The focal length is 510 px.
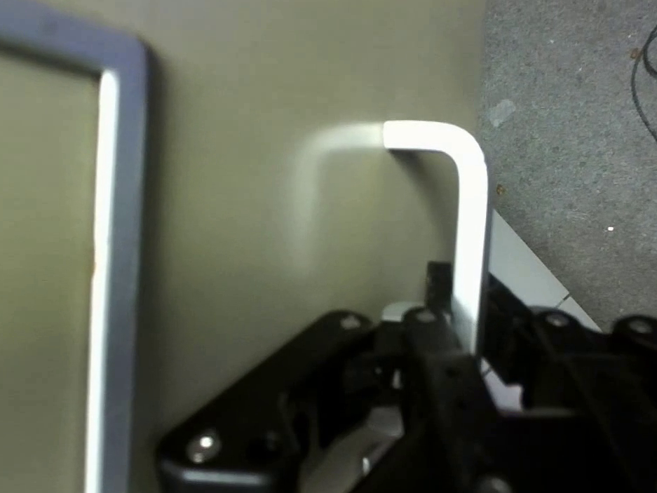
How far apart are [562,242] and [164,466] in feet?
3.990

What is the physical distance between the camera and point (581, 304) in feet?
3.730

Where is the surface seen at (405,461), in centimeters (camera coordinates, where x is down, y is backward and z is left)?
(3.5, -8.4, -1.3)

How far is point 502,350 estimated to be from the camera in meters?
0.131

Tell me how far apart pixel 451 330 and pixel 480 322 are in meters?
0.016

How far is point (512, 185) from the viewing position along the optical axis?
121.3cm

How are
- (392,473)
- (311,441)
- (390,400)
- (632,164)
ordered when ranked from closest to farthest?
1. (392,473)
2. (311,441)
3. (390,400)
4. (632,164)

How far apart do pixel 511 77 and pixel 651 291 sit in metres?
0.582

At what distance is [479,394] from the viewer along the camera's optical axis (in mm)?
91

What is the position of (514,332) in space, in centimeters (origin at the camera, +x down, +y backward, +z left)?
(2.1, -12.1, -4.5)

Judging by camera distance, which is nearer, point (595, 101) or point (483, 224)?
point (483, 224)

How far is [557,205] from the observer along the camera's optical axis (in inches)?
45.83

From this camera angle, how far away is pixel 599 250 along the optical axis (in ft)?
3.674

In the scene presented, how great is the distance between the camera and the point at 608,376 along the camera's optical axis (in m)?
0.094

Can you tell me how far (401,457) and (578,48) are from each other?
4.227 ft

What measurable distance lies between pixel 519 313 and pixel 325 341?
5.1 centimetres

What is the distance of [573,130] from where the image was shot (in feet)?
3.762

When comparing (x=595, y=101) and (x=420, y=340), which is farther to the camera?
(x=595, y=101)

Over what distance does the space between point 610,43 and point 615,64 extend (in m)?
0.049

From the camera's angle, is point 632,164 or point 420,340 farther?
point 632,164

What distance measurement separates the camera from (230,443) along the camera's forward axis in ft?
0.283

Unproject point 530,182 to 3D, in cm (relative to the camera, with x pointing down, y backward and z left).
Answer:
(-15.1, -119.3, -47.7)

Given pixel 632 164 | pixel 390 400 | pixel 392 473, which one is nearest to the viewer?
pixel 392 473
